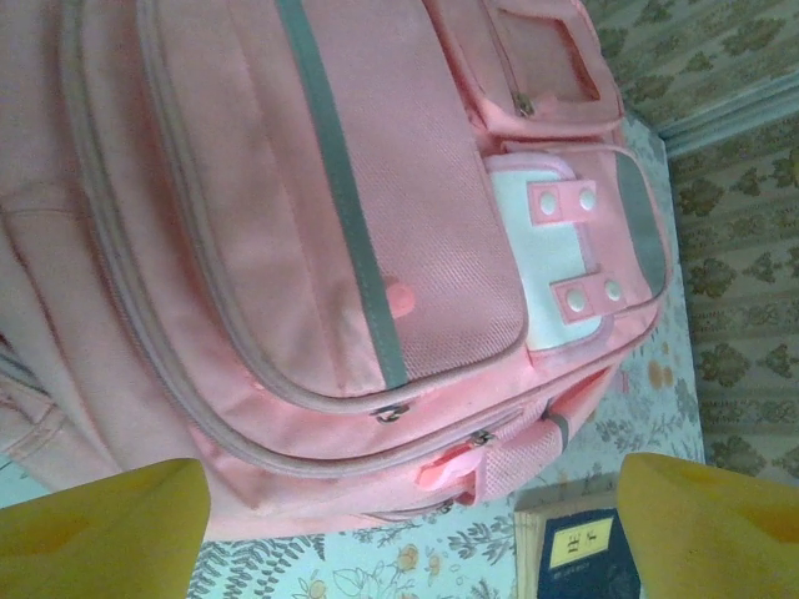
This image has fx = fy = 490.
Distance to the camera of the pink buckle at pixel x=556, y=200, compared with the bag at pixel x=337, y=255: farther.
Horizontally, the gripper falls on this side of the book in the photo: left
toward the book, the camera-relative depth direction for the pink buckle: farther
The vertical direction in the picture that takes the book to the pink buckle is up.
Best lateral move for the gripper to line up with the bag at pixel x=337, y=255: left.
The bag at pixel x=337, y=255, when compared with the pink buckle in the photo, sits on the left.
